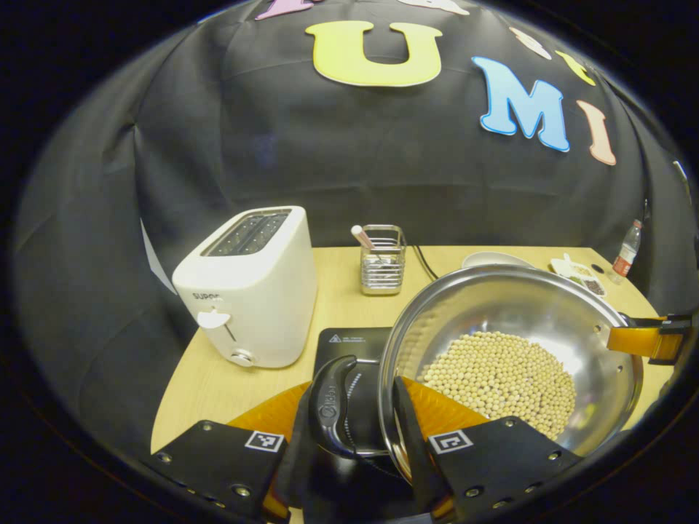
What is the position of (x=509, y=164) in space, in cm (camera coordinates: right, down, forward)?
(42.8, -30.6, 46.8)

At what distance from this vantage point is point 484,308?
8.74 inches

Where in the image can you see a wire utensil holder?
(383, 260)

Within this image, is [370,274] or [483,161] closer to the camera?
[370,274]

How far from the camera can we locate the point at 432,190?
525 mm

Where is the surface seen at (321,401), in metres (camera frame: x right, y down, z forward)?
(-0.015, 0.082, 0.100)

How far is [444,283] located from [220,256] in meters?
0.25

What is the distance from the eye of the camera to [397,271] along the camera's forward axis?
0.43 meters

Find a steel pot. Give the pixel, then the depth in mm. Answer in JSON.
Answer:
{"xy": [534, 306], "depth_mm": 210}

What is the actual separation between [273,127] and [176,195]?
32.1cm

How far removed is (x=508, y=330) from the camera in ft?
0.71

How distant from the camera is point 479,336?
8.49 inches

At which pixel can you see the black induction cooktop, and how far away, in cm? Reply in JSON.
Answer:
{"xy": [349, 339], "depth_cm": 26.6}

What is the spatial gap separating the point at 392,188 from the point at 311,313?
0.37 meters

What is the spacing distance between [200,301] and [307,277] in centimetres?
18.5

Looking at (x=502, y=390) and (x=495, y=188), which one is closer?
(x=502, y=390)

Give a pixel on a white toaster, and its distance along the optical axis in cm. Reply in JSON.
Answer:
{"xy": [250, 287], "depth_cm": 19.9}

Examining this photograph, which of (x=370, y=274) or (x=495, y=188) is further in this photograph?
(x=495, y=188)

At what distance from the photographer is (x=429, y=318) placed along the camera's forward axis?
19.4cm

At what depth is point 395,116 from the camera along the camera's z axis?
1.389 feet

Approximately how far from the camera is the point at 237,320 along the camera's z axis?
0.703 feet
